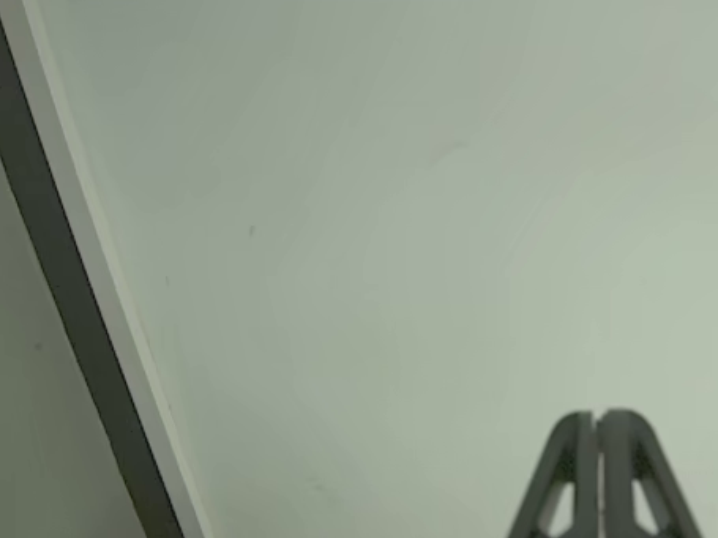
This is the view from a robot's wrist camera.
Operator: Check whether the distance from the camera to the spot at (418, 198) is below 400 mm.
Robot: No.
Operator: What's the camera depth reading for the spot at (671, 220)? (in mm) Tell me briefly.
Robot: Around 605 mm.
Operator: What's the z-distance of the spot at (46, 276) from the camera? (in mm) Tell me briefly.
Robot: Maybe 799 mm.
Operator: Guess how far the spot at (494, 76) is from the lens. (in mm) Tell me briefly.
Robot: The spot at (494, 76) sits about 604 mm away.
Operator: Along the viewing direction, how far away is the spot at (139, 352)? (in mm) Tell me briefly.
Robot: Maybe 804 mm.
Operator: Is the spot at (0, 412) less than 300 mm from the camera?
Robot: No.
Operator: how far away is the spot at (166, 246) from the camera in this shot
(in mm) Tell me briefly.
Robot: Looks like 754 mm.
